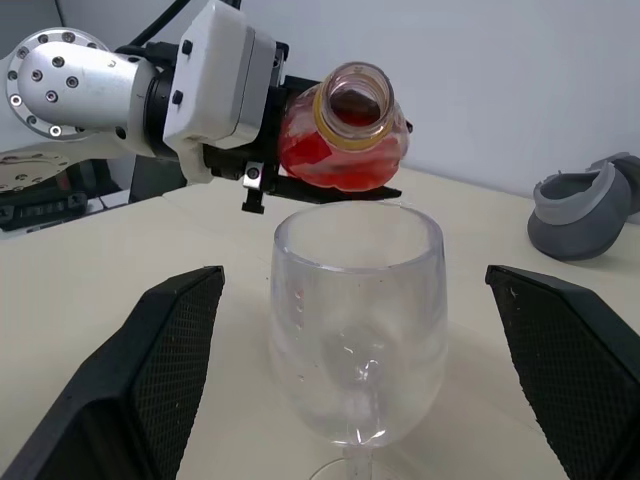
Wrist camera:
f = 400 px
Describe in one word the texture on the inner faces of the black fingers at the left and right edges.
Mesh

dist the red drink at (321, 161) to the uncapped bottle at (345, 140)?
1.6 cm

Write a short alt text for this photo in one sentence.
A robot arm tilts a bottle of red liquid above a clear stemmed glass on a pale table.

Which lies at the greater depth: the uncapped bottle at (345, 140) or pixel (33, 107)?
pixel (33, 107)

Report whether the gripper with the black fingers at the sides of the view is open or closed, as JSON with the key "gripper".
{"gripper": "open"}

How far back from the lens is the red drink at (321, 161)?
16.4 cm

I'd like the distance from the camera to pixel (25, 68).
19.6 cm

